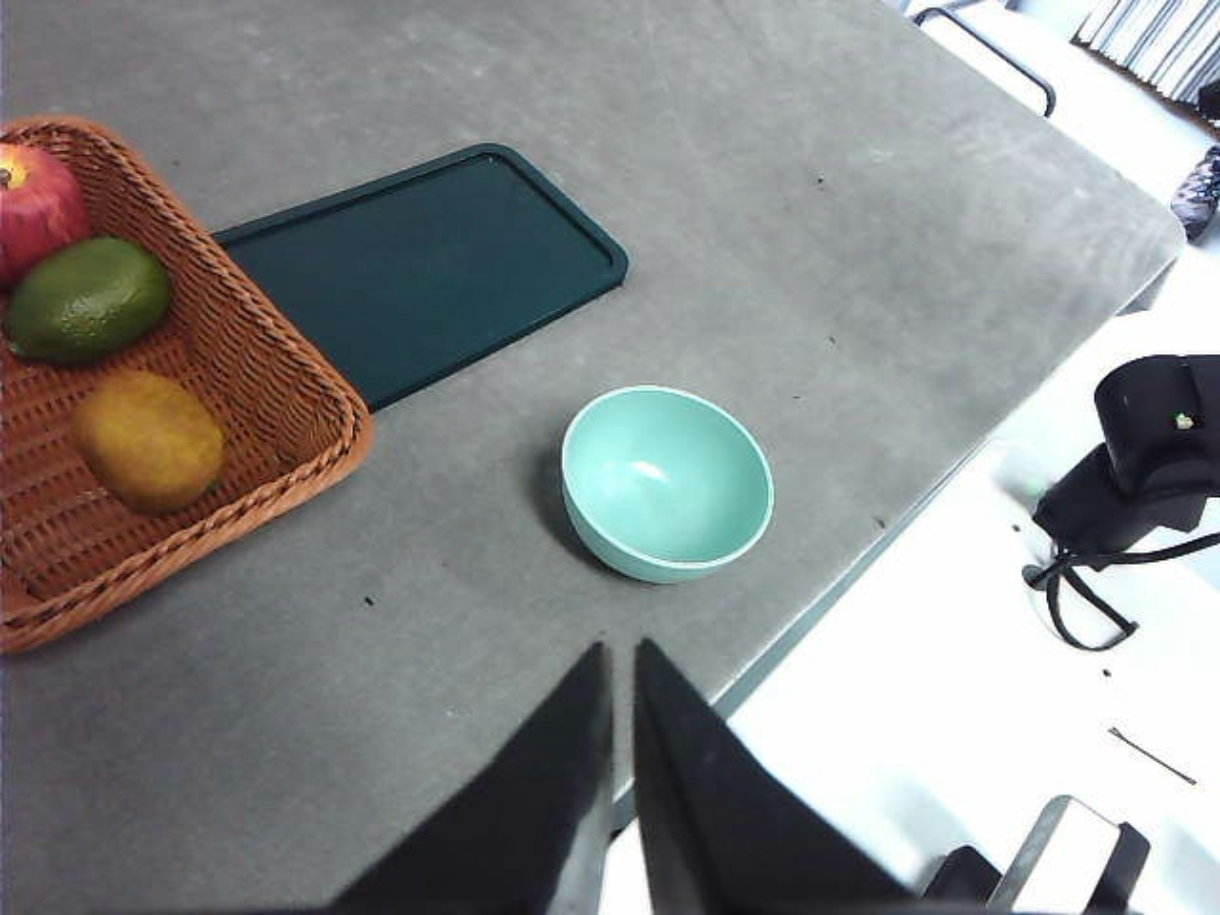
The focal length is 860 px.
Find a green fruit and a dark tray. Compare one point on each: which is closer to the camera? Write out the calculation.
Green fruit: pixel (90, 296), depth ≈ 43.7 cm
Dark tray: pixel (416, 271), depth ≈ 58.1 cm
Comparison: 43.7 < 58.1
Answer: green fruit
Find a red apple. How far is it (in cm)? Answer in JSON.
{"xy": [44, 218], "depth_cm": 44.4}
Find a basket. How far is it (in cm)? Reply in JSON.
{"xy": [82, 553], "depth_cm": 41.3}
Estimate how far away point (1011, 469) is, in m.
0.614
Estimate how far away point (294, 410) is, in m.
0.447
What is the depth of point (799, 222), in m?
0.731
